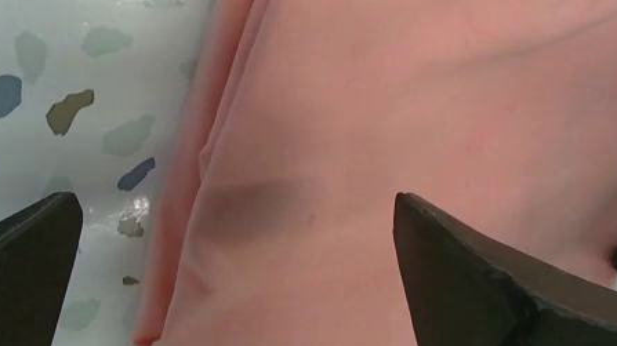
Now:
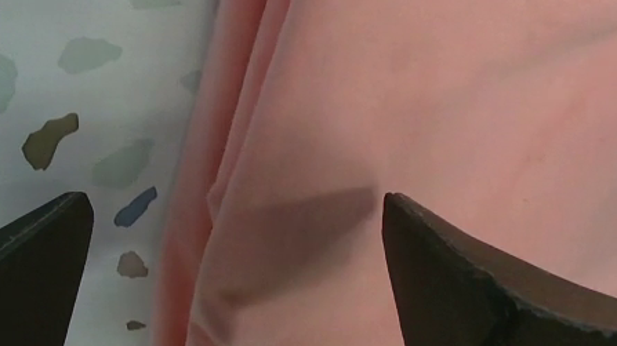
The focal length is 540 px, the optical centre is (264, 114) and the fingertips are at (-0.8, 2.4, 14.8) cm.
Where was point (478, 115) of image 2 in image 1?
[424, 106]
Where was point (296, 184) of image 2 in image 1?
[269, 158]
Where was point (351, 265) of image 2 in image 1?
[315, 231]
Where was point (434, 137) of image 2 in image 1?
[387, 121]
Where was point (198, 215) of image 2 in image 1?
[187, 184]
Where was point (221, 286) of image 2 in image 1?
[203, 248]
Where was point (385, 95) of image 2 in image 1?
[343, 85]
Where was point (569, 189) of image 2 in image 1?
[506, 180]
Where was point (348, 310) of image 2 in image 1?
[313, 271]
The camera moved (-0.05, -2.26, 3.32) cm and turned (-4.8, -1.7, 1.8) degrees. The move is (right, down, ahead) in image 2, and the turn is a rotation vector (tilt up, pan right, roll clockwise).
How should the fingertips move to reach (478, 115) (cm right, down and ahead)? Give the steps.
Same point in image 1: (424, 106)
Lens distortion: small
With the camera's turn undone = (424, 106) rotated by (4.8, 1.7, -1.8) degrees = (441, 55)
Parallax in y = 55 - 115 = -60 px
Pixels from centre = 55 - 114 = -59 px
Depth = (focal length × move down - pixels from centre × move ahead) / parallax = (540 × (-2.26) - (-59) × 3.32) / (-60) = (-1220.4 - (-195.88)) / (-60) = -1024.52 / (-60) = 17.1 cm
Right of the camera = (x - centre x) × depth / focal length = (478 - 264) × 17.1 / 540 = 6.8 cm
Down from the camera = (y - centre y) × depth / focal length = (115 - 114) × 17.1 / 540 = 0.0 cm
From the fingertips = (right, down, depth) - fingertips = (6.8, 0.0, 17.1) - (-0.8, 2.4, 14.8) = (7.6, -2.4, 2.3) cm
Between the fingers? no
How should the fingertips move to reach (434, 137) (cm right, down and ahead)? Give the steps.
Same point in image 1: (387, 121)
Lens distortion: small
With the camera's turn undone = (387, 121) rotated by (4.8, 1.7, -1.8) degrees = (404, 71)
Parallax in y = 71 - 137 = -66 px
Pixels from centre = 71 - 114 = -43 px
Depth = (focal length × move down - pixels from centre × move ahead) / parallax = (540 × (-2.26) - (-43) × 3.32) / (-66) = (-1220.4 - (-142.76)) / (-66) = -1077.64 / (-66) = 16.3 cm
Right of the camera = (x - centre x) × depth / focal length = (434 - 264) × 16.3 / 540 = 5.1 cm
Down from the camera = (y - centre y) × depth / focal length = (137 - 114) × 16.3 / 540 = 0.7 cm
From the fingertips = (right, down, depth) - fingertips = (5.1, 0.7, 16.3) - (-0.8, 2.4, 14.8) = (5.9, -1.7, 1.5) cm
Between the fingers? no
